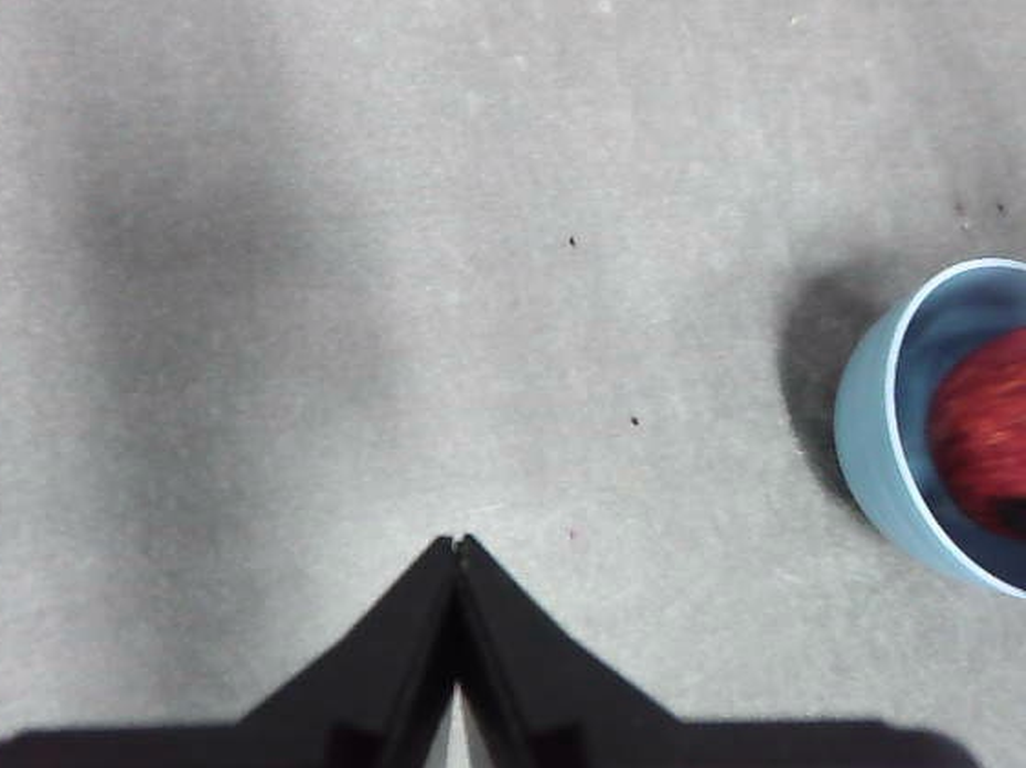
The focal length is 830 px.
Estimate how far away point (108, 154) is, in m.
0.28
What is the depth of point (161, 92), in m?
0.29
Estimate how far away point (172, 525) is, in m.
0.26
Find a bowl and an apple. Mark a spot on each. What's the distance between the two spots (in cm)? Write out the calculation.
Bowl: at (889, 430), depth ≈ 26.9 cm
Apple: at (981, 430), depth ≈ 30.0 cm
Gap in the image plane ≈ 4.9 cm
Depth gap = 30.0 − 26.9 = 3.1 cm
Straight-line distance = √(gap in the image plane² + depth gap²) = √(4.9² + 3.1²) = 5.8 cm
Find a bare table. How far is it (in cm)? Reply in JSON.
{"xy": [315, 229], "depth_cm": 29.0}
